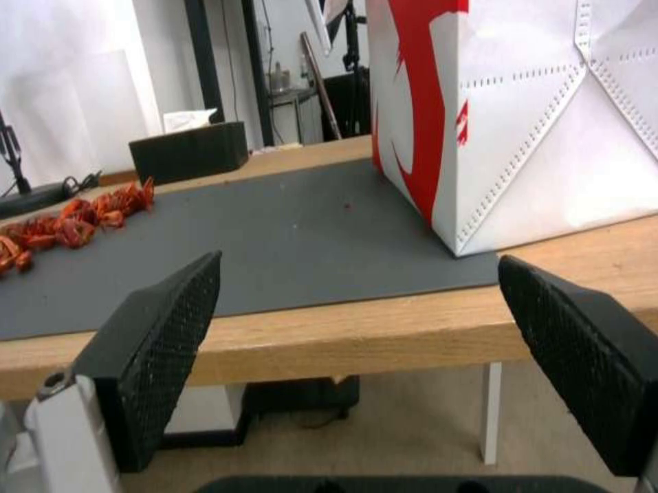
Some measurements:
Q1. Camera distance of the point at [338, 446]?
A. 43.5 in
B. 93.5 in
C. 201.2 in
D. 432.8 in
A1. A. 43.5 in

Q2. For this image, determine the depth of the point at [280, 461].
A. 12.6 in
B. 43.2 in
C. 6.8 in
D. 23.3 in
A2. B. 43.2 in

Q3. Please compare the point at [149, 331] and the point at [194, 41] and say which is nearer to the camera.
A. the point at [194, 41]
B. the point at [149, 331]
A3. B. the point at [149, 331]

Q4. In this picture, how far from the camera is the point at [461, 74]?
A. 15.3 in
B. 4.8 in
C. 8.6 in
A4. C. 8.6 in

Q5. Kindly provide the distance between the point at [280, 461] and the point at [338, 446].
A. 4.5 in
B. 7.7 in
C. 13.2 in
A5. B. 7.7 in

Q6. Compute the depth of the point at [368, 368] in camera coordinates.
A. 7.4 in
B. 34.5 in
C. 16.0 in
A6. A. 7.4 in

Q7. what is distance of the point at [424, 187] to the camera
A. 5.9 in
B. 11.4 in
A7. B. 11.4 in

